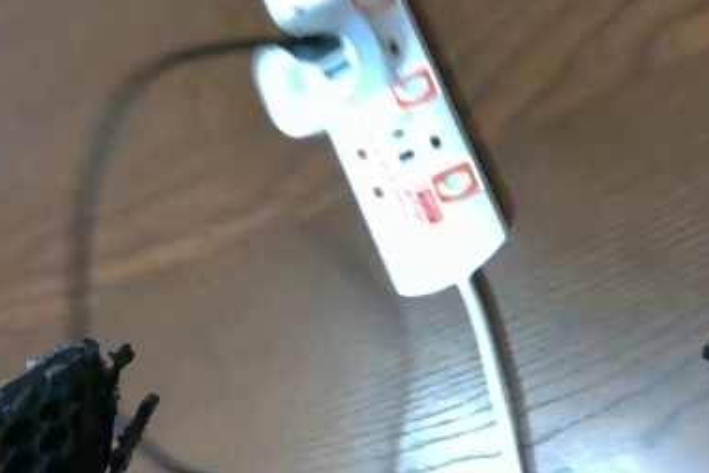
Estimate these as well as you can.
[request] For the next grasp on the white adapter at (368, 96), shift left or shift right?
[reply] Left
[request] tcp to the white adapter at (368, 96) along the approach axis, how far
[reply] 21.5 cm
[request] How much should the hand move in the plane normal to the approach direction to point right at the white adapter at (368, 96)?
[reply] Left 1.4 cm; down 3.1 cm
